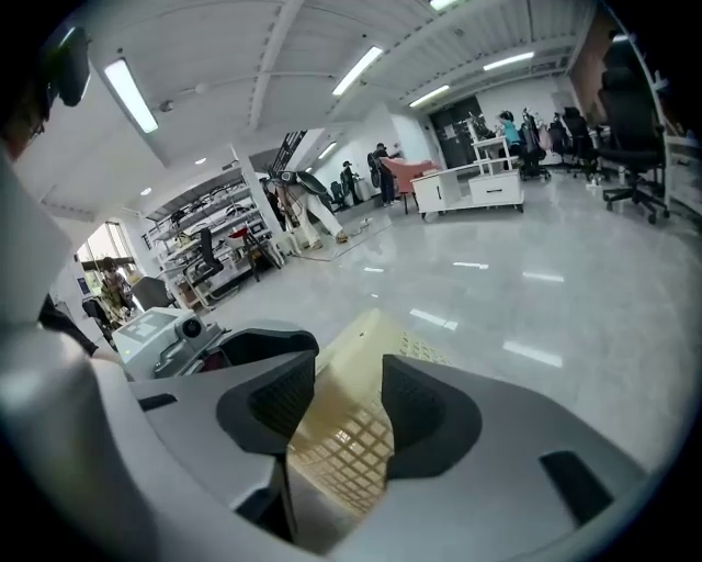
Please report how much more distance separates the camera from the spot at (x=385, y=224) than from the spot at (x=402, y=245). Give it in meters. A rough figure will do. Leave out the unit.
0.9
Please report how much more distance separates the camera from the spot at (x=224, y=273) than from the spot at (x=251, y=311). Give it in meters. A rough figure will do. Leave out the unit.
1.6
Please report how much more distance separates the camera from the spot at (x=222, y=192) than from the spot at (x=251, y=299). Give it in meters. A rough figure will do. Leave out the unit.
0.6
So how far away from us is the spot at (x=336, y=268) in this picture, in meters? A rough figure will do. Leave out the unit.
1.4
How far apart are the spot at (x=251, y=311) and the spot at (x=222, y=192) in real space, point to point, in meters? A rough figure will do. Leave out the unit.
2.3
